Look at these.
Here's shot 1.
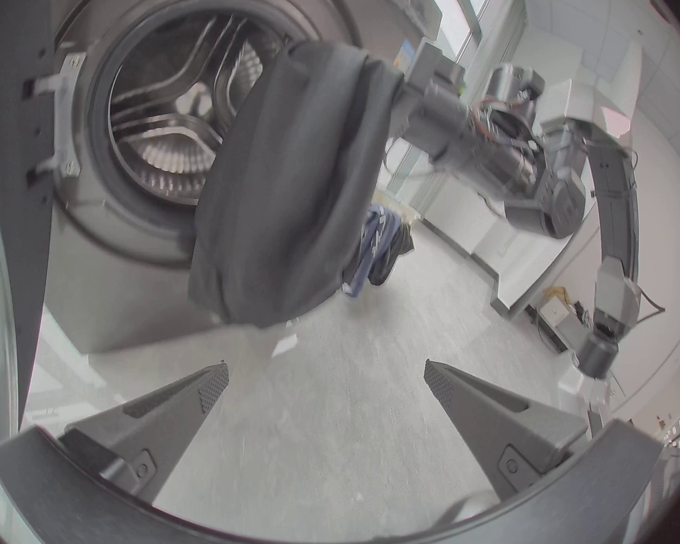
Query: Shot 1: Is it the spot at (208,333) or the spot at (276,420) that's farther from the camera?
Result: spot at (208,333)
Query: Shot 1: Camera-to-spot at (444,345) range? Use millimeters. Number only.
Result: 880
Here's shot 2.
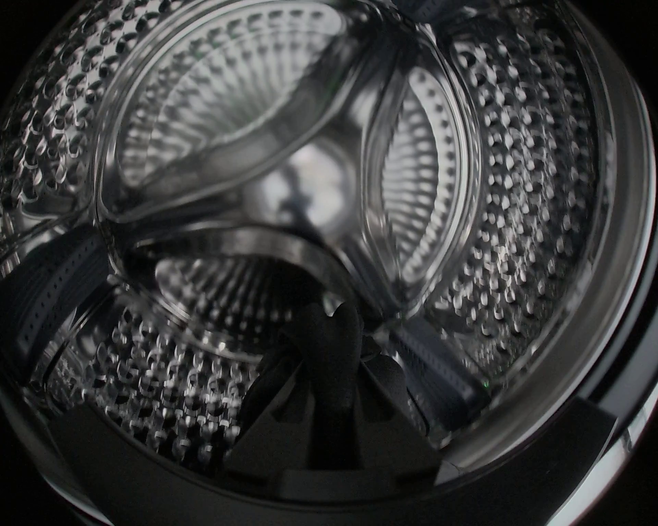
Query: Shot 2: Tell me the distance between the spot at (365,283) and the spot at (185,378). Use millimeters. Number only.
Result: 261
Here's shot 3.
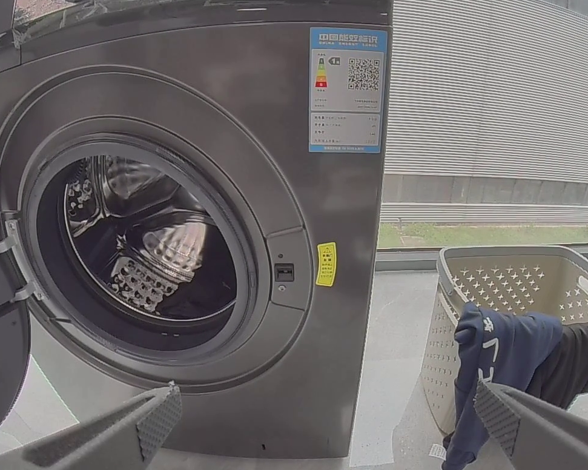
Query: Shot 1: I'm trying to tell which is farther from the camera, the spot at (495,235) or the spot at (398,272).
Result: spot at (495,235)
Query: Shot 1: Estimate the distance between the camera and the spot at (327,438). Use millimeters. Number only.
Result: 418
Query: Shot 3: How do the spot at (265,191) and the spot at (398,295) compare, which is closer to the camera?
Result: spot at (265,191)
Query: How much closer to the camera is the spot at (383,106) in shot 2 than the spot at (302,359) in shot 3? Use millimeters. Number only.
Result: 276
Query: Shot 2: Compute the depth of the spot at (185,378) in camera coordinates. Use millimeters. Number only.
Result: 156
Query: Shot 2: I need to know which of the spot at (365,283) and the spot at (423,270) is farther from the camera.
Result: spot at (423,270)
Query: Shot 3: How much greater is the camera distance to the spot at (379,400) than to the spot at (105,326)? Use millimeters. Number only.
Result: 246
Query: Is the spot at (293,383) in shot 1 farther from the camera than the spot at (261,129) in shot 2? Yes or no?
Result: Yes
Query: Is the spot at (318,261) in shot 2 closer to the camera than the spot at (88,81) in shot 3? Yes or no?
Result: Yes
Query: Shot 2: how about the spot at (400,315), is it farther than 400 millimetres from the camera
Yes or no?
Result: No
